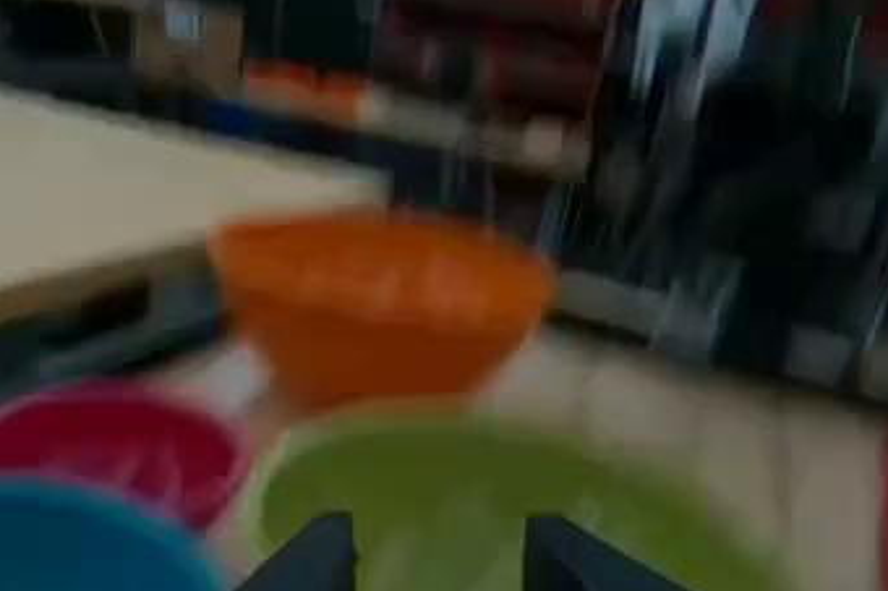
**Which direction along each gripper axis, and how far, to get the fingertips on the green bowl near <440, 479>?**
right by 1.5 cm, down by 9.8 cm and forward by 23.8 cm

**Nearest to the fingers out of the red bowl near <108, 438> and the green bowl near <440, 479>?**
green bowl

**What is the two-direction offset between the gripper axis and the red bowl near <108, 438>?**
left by 13.9 cm and down by 9.3 cm

